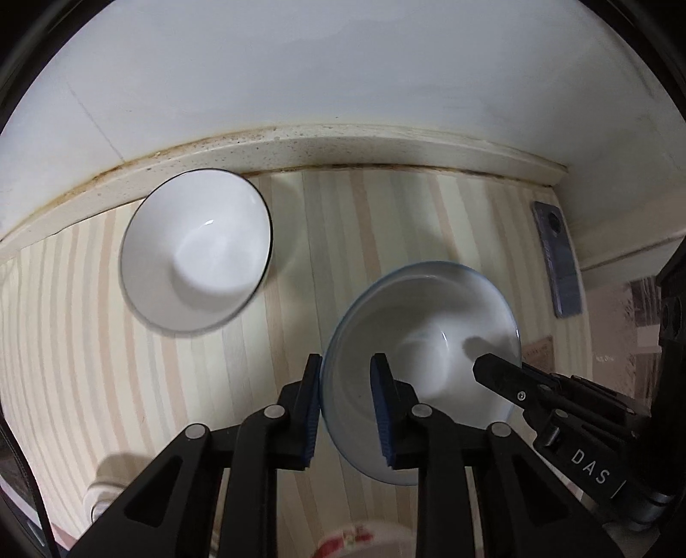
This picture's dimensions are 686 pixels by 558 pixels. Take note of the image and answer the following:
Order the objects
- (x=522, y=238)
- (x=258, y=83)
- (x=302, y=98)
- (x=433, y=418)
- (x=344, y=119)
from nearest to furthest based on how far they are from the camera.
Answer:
(x=433, y=418) < (x=258, y=83) < (x=302, y=98) < (x=344, y=119) < (x=522, y=238)

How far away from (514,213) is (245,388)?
347 millimetres

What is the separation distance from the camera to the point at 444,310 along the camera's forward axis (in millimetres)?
146

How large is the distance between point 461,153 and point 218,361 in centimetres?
31.6

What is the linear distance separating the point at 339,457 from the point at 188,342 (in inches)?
6.13

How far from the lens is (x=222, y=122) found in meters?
0.172

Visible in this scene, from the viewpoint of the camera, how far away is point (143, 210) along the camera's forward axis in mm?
166

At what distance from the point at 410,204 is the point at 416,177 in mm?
36

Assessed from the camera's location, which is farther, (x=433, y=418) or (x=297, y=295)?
(x=297, y=295)

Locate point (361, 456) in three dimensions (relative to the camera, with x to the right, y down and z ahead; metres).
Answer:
(0.009, 0.081, 0.110)

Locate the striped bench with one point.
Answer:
(107, 386)

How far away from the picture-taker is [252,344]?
0.192 m

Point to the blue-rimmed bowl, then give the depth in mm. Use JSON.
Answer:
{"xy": [429, 344], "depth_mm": 150}

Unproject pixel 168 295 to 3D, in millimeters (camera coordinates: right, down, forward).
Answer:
(-146, 4, 183)

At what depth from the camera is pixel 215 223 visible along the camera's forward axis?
0.664 ft

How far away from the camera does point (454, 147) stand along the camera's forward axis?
0.232 m

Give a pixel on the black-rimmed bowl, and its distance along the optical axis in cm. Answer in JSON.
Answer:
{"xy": [197, 253], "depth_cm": 19.7}

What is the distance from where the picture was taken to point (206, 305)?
191mm

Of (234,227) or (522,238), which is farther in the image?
(522,238)

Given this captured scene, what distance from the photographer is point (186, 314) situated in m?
0.185
